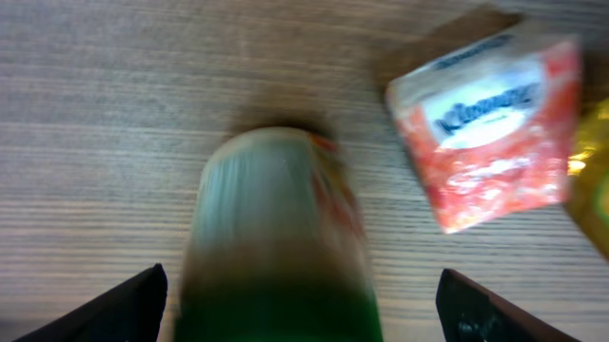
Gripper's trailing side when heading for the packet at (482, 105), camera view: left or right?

left

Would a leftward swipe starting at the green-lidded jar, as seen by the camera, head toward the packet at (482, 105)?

no

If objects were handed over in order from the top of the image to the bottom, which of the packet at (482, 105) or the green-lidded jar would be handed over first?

the packet

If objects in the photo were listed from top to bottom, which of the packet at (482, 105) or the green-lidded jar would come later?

the green-lidded jar

